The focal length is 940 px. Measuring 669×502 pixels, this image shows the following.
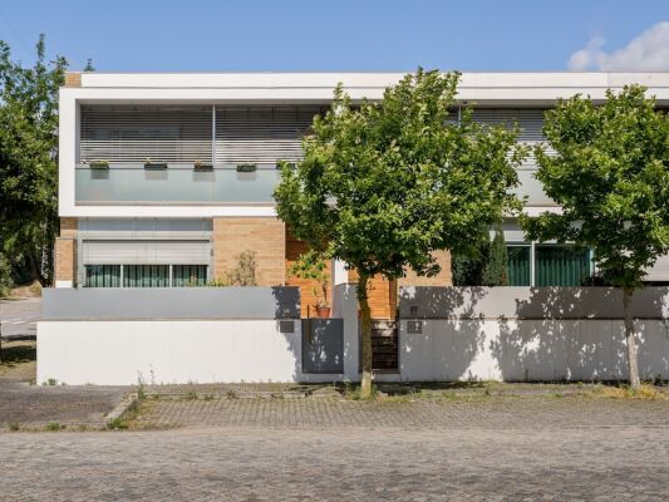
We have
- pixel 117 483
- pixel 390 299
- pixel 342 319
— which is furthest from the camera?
pixel 390 299

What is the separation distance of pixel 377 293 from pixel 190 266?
4.92 m

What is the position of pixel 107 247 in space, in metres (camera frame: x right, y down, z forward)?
(-5.69, -0.08, 23.34)

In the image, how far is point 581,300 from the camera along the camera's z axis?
20.6 metres

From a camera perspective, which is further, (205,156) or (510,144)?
(205,156)

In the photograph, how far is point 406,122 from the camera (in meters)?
16.9

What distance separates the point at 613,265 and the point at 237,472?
409 inches

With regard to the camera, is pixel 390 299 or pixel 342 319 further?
pixel 390 299

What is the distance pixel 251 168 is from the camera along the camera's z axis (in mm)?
23551

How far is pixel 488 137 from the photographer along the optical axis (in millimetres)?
17135

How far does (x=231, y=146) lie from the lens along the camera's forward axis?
2475 centimetres

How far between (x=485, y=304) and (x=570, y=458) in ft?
29.7

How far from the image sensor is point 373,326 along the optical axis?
21.9 meters

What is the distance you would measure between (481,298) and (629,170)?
4.48 m

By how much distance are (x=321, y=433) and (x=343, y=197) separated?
4404mm

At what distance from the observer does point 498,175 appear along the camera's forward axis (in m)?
17.2

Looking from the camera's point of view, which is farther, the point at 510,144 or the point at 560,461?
the point at 510,144

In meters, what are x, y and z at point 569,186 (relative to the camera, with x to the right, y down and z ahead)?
(4.46, -1.23, 17.85)

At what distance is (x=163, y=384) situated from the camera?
19.9 metres

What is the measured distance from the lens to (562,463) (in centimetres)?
1110

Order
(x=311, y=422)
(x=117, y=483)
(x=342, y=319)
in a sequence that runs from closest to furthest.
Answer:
1. (x=117, y=483)
2. (x=311, y=422)
3. (x=342, y=319)

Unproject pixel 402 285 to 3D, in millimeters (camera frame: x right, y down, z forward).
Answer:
(1615, 823, 22322)

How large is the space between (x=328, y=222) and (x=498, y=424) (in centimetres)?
470
